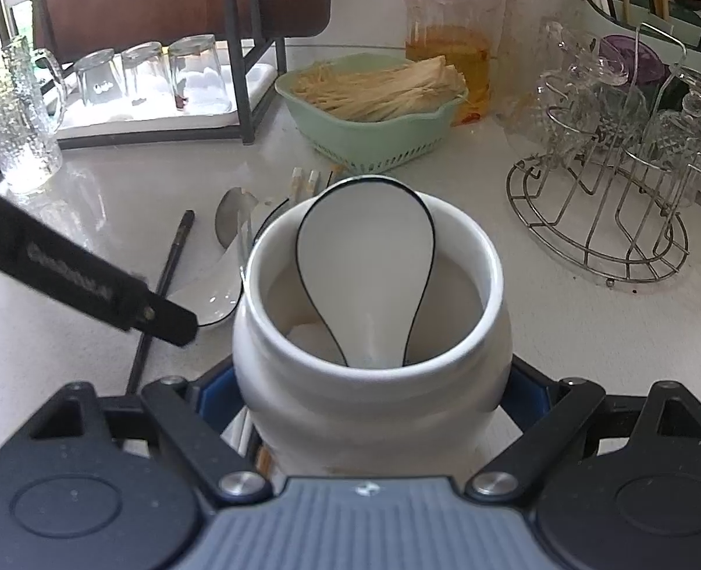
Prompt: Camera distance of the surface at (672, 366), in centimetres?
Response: It's roughly 23.8 cm from the lens.

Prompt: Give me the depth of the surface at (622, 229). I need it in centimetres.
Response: 32.3 cm.

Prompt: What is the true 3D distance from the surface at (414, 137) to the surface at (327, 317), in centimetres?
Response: Looks like 26.3 cm.

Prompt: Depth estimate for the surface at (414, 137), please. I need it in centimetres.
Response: Its depth is about 33.8 cm.

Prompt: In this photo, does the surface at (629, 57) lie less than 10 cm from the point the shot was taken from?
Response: nope

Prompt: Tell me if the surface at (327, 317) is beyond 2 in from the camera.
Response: yep

